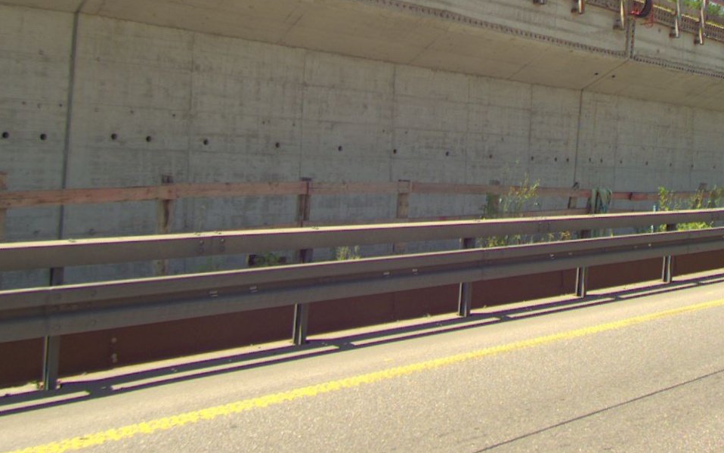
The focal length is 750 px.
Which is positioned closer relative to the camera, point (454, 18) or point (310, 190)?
point (310, 190)

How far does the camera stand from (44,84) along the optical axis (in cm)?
869

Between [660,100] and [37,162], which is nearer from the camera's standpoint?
[37,162]

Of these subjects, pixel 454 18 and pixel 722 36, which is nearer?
pixel 454 18

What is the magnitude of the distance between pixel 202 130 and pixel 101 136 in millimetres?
1331

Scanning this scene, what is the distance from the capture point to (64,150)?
8896mm

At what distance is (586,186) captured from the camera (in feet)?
50.6

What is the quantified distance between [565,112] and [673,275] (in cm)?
547

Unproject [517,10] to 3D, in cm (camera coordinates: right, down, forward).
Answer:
(257, -343, 1205)

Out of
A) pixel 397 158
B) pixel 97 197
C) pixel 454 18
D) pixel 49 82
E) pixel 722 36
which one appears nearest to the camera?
pixel 97 197

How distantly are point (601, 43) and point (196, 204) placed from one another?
8.16 meters

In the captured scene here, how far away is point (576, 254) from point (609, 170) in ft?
27.2

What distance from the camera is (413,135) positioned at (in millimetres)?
12294

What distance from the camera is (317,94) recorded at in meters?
11.0

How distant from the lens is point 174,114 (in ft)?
31.7

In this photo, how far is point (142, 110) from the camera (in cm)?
940

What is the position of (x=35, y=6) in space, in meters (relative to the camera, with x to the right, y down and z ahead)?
(-3.68, -2.39, 8.50)

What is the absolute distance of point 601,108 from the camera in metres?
15.6

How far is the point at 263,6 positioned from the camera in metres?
9.63

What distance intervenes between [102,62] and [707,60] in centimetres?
1309

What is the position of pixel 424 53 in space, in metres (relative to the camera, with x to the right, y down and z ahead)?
(1.01, -2.69, 11.91)

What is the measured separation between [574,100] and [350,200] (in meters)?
5.96

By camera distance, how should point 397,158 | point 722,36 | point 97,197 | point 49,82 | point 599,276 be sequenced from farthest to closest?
point 722,36, point 397,158, point 599,276, point 49,82, point 97,197
